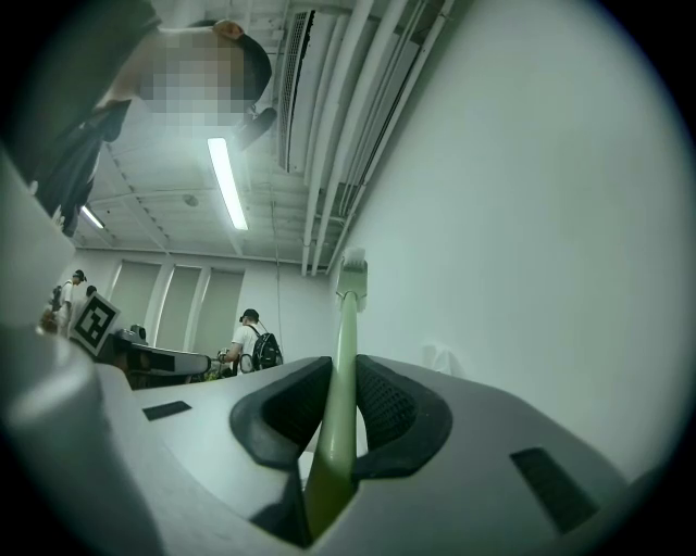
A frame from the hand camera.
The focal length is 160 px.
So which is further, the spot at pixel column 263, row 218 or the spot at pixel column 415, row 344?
The spot at pixel column 263, row 218.

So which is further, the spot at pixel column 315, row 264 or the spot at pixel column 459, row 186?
The spot at pixel column 315, row 264.

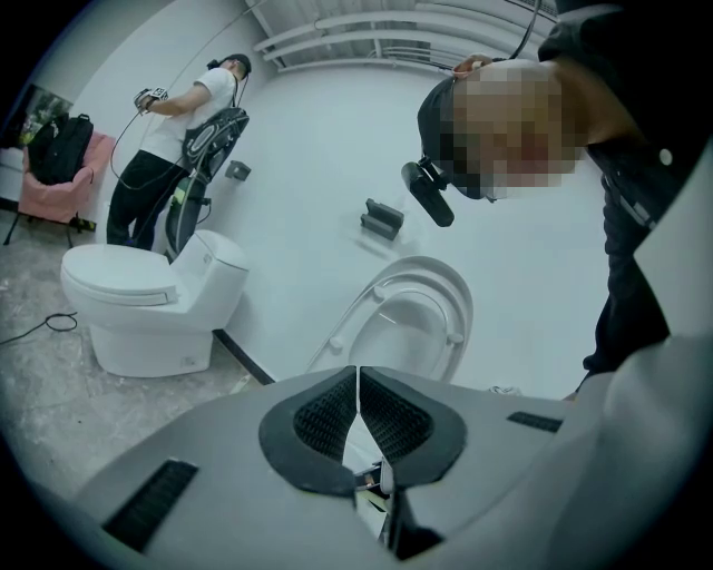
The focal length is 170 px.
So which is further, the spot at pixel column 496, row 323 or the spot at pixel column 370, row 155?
The spot at pixel column 370, row 155.

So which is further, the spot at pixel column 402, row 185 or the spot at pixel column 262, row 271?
The spot at pixel column 262, row 271.

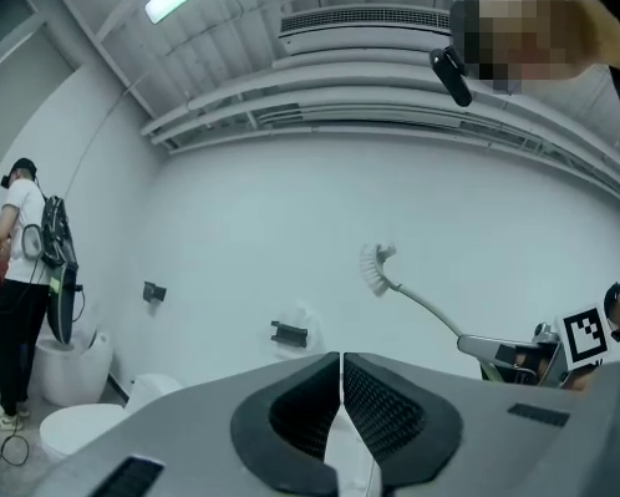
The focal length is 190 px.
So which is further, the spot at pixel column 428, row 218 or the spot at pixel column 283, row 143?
The spot at pixel column 283, row 143.

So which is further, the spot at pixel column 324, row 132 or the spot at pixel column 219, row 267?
The spot at pixel column 324, row 132.

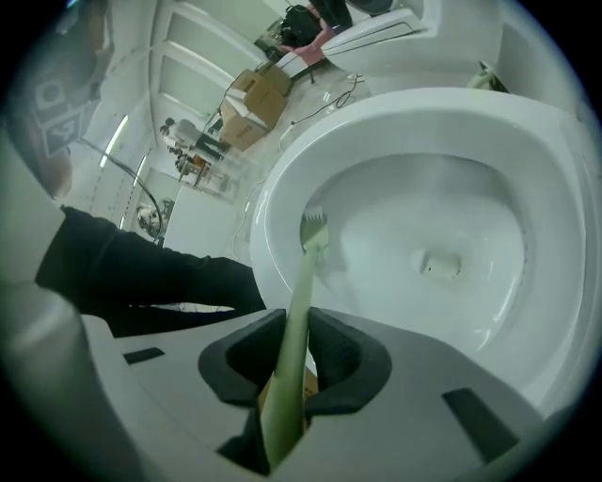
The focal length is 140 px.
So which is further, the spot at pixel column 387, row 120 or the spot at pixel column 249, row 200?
The spot at pixel column 249, row 200.

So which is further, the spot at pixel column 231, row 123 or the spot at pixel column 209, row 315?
The spot at pixel column 231, row 123.

